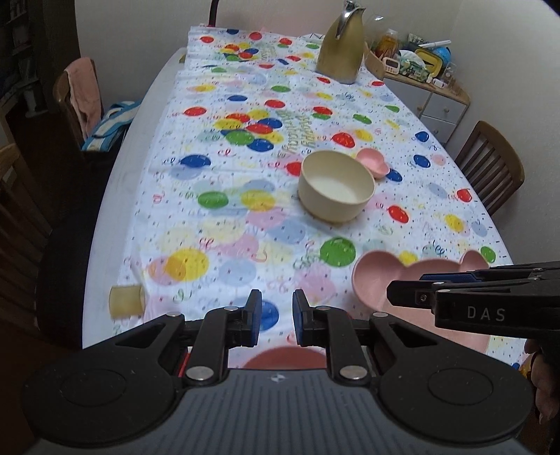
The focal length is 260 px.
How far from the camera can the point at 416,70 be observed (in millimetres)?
843

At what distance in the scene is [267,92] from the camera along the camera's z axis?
1.949 feet

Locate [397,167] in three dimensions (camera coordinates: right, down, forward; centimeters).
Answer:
(25.0, -13.7, 49.1)

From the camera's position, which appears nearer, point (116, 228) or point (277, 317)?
point (277, 317)

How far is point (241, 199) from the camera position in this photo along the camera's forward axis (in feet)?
1.237

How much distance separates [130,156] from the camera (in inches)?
15.87

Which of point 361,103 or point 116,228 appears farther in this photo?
point 361,103

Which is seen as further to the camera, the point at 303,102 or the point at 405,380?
the point at 303,102

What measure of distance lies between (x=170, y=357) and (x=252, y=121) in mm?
508

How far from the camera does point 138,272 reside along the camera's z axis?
11.36 inches

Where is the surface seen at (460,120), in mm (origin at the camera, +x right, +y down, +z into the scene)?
(969, -595, 1035)

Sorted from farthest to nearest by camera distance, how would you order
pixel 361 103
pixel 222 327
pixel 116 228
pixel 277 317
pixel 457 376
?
pixel 361 103 → pixel 116 228 → pixel 277 317 → pixel 222 327 → pixel 457 376

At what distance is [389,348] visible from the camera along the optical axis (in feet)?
0.227

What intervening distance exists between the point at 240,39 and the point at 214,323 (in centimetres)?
98.7

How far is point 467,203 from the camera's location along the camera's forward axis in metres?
0.468

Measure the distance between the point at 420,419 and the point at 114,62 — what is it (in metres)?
1.330

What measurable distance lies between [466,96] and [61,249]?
73.16 inches

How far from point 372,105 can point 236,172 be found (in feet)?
1.604

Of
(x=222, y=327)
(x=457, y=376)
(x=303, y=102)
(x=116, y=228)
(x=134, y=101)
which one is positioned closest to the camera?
(x=457, y=376)

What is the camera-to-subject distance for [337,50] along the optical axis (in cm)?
63.2

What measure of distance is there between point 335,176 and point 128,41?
107.9 cm

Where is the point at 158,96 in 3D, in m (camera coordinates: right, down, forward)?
(-0.292, -0.339, 0.538)

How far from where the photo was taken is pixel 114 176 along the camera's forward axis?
14.69 inches
